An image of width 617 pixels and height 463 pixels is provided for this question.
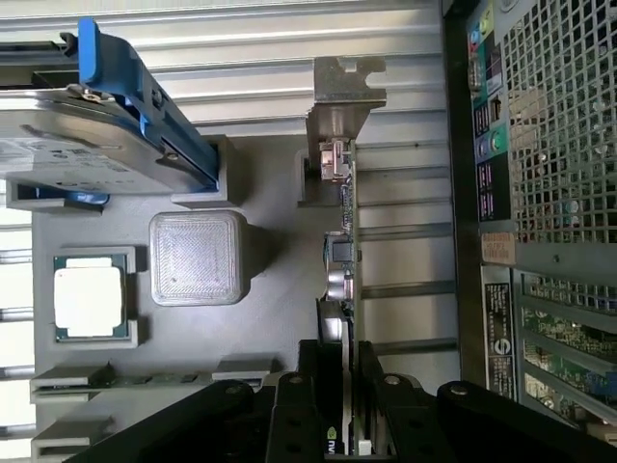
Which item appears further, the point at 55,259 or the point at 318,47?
the point at 318,47

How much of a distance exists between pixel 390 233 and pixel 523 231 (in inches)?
3.38

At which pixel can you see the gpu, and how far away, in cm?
(340, 241), 16.8 cm

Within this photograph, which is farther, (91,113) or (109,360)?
(109,360)

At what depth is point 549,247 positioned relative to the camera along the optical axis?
0.172 m

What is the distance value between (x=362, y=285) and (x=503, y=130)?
126mm

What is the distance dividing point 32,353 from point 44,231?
0.084 m

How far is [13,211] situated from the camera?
0.844ft

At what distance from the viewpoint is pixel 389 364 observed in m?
0.257

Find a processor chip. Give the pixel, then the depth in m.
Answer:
[89, 299], 0.236 m

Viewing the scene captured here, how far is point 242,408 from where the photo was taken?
10.5cm

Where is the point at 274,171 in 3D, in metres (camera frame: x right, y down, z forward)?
(-0.023, -0.043, 0.254)

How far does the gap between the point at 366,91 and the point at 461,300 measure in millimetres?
159

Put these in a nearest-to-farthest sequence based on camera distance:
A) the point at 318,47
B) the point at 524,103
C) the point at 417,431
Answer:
the point at 417,431
the point at 524,103
the point at 318,47

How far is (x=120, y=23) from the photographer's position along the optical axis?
0.864ft

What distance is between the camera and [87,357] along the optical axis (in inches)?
9.80

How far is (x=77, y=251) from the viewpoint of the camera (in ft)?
0.801

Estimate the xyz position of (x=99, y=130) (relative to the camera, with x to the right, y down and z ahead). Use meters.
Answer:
(-0.071, -0.036, 0.128)

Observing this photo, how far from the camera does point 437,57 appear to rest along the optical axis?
10.34 inches
